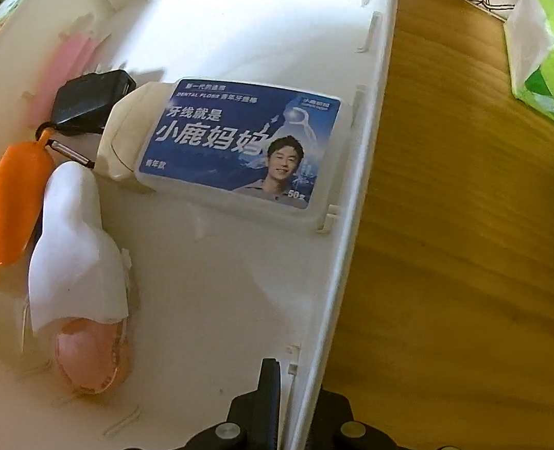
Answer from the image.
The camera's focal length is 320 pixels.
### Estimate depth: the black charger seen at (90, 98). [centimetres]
Approx. 17 centimetres.

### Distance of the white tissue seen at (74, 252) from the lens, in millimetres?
Approx. 128 millimetres.

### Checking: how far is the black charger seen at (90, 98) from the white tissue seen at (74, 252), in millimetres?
Approx. 106 millimetres.

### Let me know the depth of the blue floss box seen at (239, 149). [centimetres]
Approx. 13 centimetres.

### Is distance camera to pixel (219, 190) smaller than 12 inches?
Yep.

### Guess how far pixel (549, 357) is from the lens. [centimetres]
Approx. 13 centimetres.

